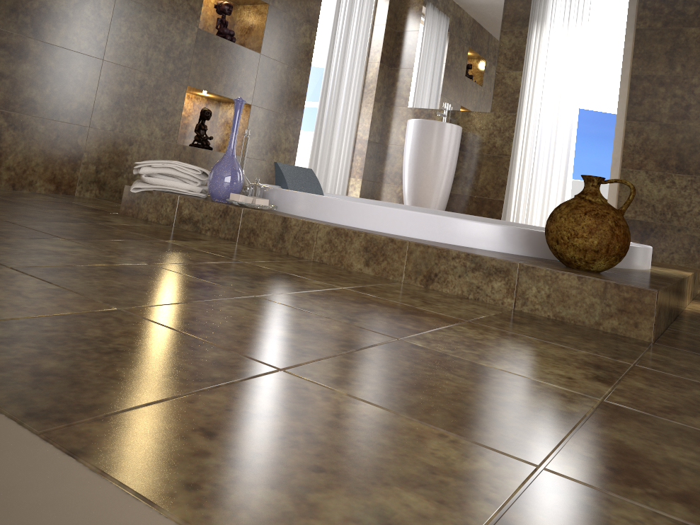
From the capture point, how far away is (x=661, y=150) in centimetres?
434

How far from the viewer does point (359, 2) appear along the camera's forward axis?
4772 millimetres

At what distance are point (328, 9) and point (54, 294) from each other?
504 centimetres

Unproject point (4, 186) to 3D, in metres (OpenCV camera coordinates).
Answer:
(-1.58, -0.34, 2.79)

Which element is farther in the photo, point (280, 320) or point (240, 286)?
point (240, 286)

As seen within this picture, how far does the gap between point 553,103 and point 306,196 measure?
3175mm

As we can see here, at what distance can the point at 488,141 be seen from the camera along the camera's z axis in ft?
16.4

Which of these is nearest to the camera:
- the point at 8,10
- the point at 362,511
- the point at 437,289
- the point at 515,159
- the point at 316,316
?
the point at 362,511

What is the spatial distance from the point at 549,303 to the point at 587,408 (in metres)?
0.78

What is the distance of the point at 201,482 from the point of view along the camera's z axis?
531mm

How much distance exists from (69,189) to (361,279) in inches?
77.3

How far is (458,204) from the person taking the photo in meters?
5.16

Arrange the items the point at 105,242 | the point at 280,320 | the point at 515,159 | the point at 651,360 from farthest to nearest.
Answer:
the point at 515,159 > the point at 105,242 > the point at 651,360 > the point at 280,320

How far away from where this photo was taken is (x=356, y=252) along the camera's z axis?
6.42 feet

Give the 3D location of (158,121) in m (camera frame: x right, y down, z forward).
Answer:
(-1.10, -0.79, 3.41)

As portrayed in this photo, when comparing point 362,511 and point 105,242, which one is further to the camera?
point 105,242

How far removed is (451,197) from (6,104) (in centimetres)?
349

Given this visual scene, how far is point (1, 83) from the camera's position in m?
2.64

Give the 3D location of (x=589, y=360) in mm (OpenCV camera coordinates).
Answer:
(449, 177, 1220)

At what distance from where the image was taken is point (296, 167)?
11.0ft

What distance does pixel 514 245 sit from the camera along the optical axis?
2.02m

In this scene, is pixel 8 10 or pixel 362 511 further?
pixel 8 10

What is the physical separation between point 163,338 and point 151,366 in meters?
0.13
